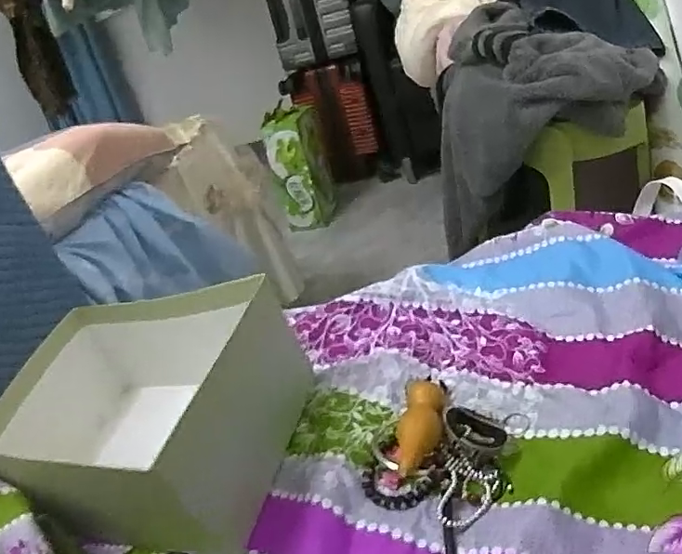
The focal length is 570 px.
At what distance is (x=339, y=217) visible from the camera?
180.3 cm

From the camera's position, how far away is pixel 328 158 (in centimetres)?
195.1

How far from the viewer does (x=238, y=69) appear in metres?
2.47

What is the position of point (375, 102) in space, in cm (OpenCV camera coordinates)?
(9.6, -57.6, 182.3)

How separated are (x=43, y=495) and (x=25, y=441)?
0.10m

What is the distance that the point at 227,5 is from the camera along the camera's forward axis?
228.3 centimetres

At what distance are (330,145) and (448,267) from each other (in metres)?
1.45

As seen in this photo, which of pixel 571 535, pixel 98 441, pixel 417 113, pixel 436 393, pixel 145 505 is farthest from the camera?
pixel 417 113

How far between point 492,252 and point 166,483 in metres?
0.40

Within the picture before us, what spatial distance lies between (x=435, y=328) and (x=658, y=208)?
1.421 feet

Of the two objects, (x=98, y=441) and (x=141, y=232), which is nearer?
(x=98, y=441)

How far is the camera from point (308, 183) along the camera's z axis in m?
1.70

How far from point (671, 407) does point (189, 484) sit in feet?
1.09

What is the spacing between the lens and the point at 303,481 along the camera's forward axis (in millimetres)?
382

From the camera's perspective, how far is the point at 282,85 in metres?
1.84

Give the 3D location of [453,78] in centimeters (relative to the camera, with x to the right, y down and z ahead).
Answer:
(18.9, -36.7, 98.7)

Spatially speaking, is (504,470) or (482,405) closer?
(504,470)

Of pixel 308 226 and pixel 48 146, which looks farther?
pixel 308 226

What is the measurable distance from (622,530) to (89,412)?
0.49m

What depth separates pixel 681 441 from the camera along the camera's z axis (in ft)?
1.07

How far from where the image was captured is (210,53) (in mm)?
2445

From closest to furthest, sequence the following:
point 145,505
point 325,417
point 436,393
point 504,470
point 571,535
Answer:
point 571,535 < point 145,505 < point 504,470 < point 436,393 < point 325,417

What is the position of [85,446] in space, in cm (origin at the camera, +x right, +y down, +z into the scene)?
(-26.1, 15.4, 51.4)
